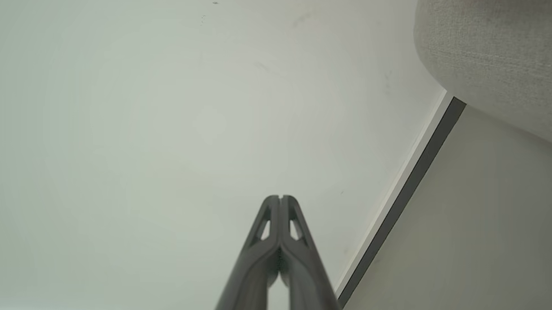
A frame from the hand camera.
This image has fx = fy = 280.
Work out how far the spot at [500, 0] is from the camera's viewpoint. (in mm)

The spot at [500, 0] sits about 207 millimetres away.

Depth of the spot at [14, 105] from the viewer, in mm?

Depth: 577 millimetres.

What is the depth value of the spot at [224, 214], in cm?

Roughly 72.6 centimetres from the viewpoint.

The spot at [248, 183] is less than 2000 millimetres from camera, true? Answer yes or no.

Yes.

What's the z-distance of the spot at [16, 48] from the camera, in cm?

Looks like 53.5 centimetres.

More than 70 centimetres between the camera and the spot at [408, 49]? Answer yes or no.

No.

